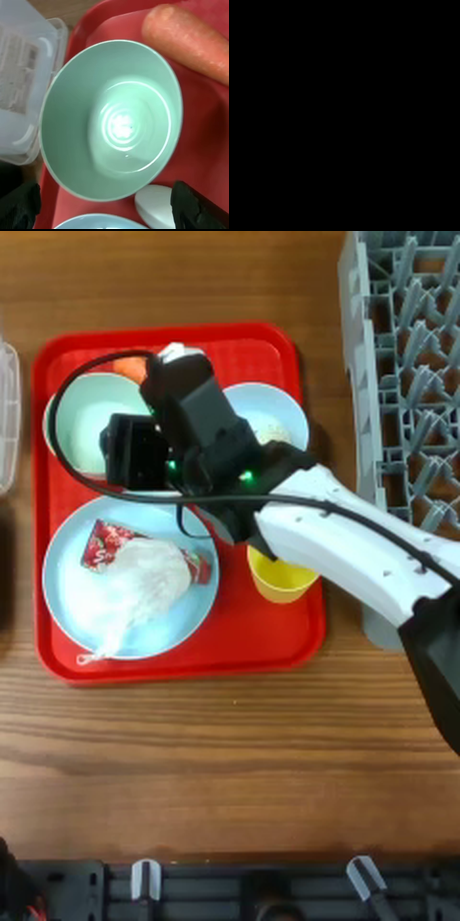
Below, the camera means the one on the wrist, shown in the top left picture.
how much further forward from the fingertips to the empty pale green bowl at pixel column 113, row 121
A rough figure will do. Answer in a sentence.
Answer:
To be level with the empty pale green bowl at pixel column 113, row 121, the gripper must still advance 102 mm.
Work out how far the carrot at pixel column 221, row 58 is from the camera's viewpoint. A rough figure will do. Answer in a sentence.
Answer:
The carrot at pixel column 221, row 58 sits 138 mm from the camera.
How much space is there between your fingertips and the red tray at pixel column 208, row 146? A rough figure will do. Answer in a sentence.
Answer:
Distance from the claw tips to the red tray at pixel column 208, row 146 is estimated at 97 mm.
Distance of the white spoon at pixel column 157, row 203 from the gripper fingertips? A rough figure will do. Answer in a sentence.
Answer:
The distance separating the white spoon at pixel column 157, row 203 from the fingertips is 76 mm.
